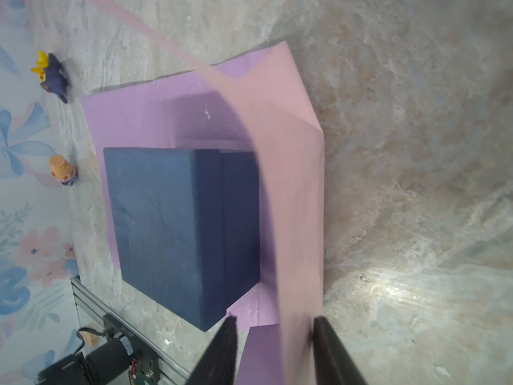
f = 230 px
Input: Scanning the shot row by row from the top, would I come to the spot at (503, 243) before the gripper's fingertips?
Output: Yes
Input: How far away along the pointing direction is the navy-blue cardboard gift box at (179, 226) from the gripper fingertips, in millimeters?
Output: 83 mm
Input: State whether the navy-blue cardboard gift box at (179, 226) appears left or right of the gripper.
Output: Left
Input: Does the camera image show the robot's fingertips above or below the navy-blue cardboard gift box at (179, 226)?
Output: Below
